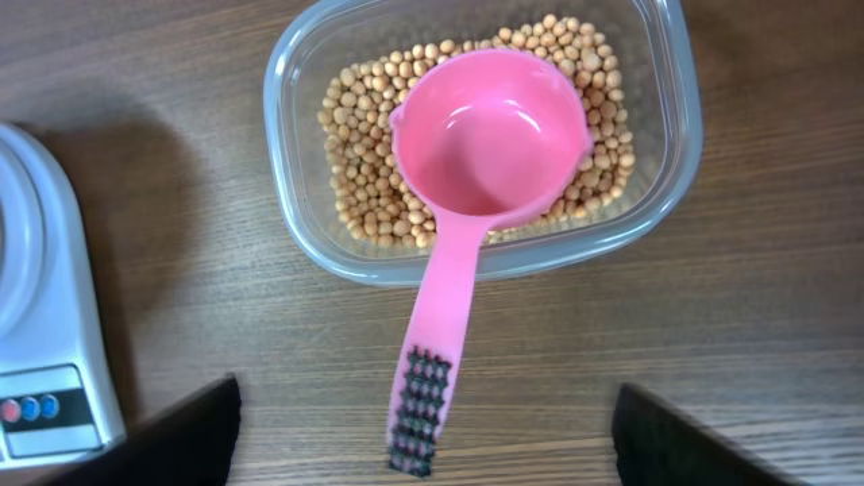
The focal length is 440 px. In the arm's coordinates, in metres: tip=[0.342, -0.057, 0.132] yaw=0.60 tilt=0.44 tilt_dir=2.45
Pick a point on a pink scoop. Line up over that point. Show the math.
Pink scoop: pixel (490, 130)
Spot straight below the gripper: (448, 341)
Offset right in the picture: about 0.014 m
Offset up in the picture: about 0.085 m
Picture right, in the arm's axes = (cos(yaw), sin(yaw)) = (cos(0.60), sin(0.60)) = (0.825, 0.565)
Picture up, in the arm's axes = (-sin(yaw), cos(yaw)) = (-0.565, 0.825)
Move = offset right * picture right + offset up * picture up = 0.014 * (0.825, 0.565) + 0.085 * (-0.565, 0.825) = (-0.036, 0.078) m
New position = tip + move = (0.342, -0.057) + (-0.036, 0.078) = (0.306, 0.021) m
Distance to move = sqrt((-0.036)^2 + 0.078^2) = 0.086 m
Lined up before the move (within 0.02 m)? 0.086 >= 0.02, so no
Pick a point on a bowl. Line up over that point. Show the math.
Bowl: pixel (346, 31)
Spot straight below the gripper: (448, 341)
Offset right in the picture: about -0.046 m
Offset up in the picture: about 0.120 m
Picture right, in the arm's axes = (cos(yaw), sin(yaw)) = (cos(0.60), sin(0.60)) = (0.825, 0.565)
Picture up, in the arm's axes = (-sin(yaw), cos(yaw)) = (-0.565, 0.825)
Move = offset right * picture right + offset up * picture up = -0.046 * (0.825, 0.565) + 0.120 * (-0.565, 0.825) = (-0.106, 0.073) m
New position = tip + move = (0.342, -0.057) + (-0.106, 0.073) = (0.236, 0.016) m
Distance to move = sqrt((-0.106)^2 + 0.073^2) = 0.129 m
Lined up before the move (within 0.02 m)? 0.129 >= 0.02, so no
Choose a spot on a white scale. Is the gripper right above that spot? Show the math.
White scale: pixel (61, 420)
Spot straight below the gripper: (448, 341)
Offset right in the picture: about -0.238 m
Offset up in the picture: about -0.076 m
Picture right, in the arm's axes = (cos(yaw), sin(yaw)) = (cos(0.60), sin(0.60)) = (0.825, 0.565)
Picture up, in the arm's axes = (-sin(yaw), cos(yaw)) = (-0.565, 0.825)
Move = offset right * picture right + offset up * picture up = -0.238 * (0.825, 0.565) + (-0.076) * (-0.565, 0.825) = (-0.153, -0.197) m
New position = tip + move = (0.342, -0.057) + (-0.153, -0.197) = (0.189, -0.254) m
Distance to move = sqrt((-0.153)^2 + (-0.197)^2) = 0.249 m
Lined up (within 0.02 m)? 0.249 >= 0.02, so no
